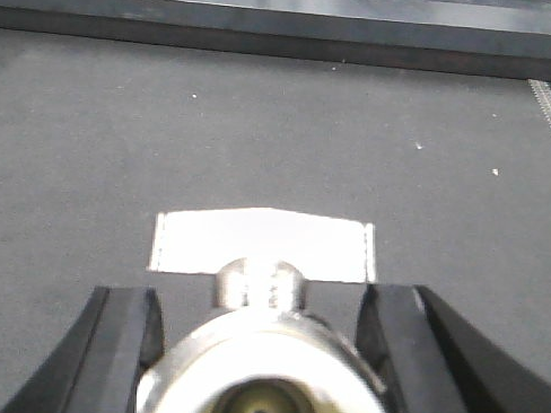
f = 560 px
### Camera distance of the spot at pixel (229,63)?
82.6cm

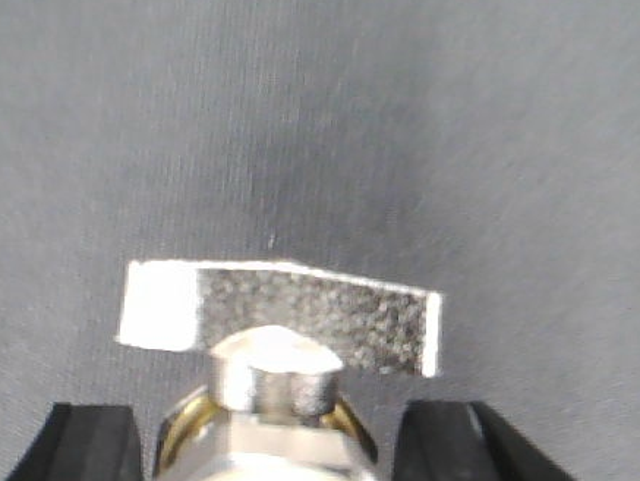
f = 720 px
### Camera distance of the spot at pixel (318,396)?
10.3cm

